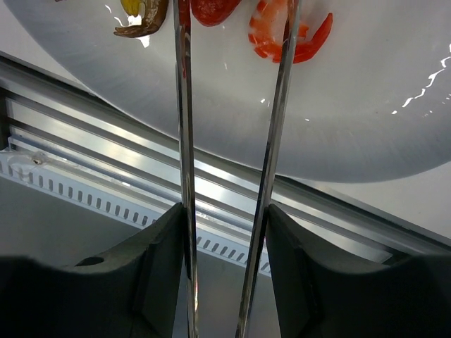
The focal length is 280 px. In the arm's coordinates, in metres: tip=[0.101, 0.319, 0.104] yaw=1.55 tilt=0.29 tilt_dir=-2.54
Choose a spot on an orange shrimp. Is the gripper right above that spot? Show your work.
Orange shrimp: pixel (266, 24)
Going straight down, the gripper lands at: (241, 143)
Gap right in the picture: about 0.011 m
Gap up in the picture: about 0.077 m
Picture right, in the arm's axes = (cos(yaw), sin(yaw)) = (cos(1.55), sin(1.55)) = (0.021, 1.000)
Picture up, in the arm's axes = (-sin(yaw), cos(yaw)) = (-1.000, 0.021)
Move = gap right * picture right + gap up * picture up = 0.011 * (0.021, 1.000) + 0.077 * (-1.000, 0.021) = (-0.077, 0.013) m
New position = tip + move = (0.101, 0.319) + (-0.077, 0.013) = (0.024, 0.332) m
Distance to move = sqrt((-0.077)^2 + 0.013^2) = 0.078 m
Lined up (within 0.02 m)? 0.078 >= 0.02, so no
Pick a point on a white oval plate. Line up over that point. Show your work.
White oval plate: pixel (368, 117)
Going straight down, the gripper lands at: (241, 143)
Gap right in the picture: about 0.089 m
Gap up in the picture: about 0.018 m
Picture right, in the arm's axes = (cos(yaw), sin(yaw)) = (cos(1.55), sin(1.55)) = (0.021, 1.000)
Picture up, in the arm's axes = (-sin(yaw), cos(yaw)) = (-1.000, 0.021)
Move = gap right * picture right + gap up * picture up = 0.089 * (0.021, 1.000) + 0.018 * (-1.000, 0.021) = (-0.016, 0.089) m
New position = tip + move = (0.101, 0.319) + (-0.016, 0.089) = (0.085, 0.408) m
Distance to move = sqrt((-0.016)^2 + 0.089^2) = 0.090 m
Lined up to begin with (within 0.02 m)? 0.090 >= 0.02, so no
